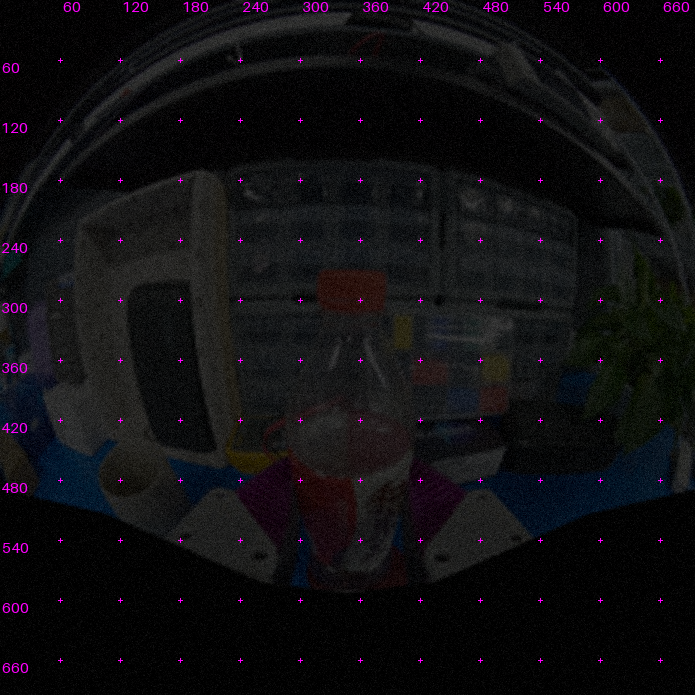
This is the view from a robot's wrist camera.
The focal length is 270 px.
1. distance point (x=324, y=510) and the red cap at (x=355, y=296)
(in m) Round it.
0.09 m
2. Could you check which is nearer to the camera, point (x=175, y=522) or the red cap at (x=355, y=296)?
the red cap at (x=355, y=296)
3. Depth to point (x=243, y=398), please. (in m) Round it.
0.36 m
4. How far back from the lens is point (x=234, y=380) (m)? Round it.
0.33 m
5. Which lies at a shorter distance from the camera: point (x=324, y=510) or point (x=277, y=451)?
point (x=324, y=510)
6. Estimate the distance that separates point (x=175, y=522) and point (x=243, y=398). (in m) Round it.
0.23 m
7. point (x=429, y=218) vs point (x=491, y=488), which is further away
point (x=429, y=218)
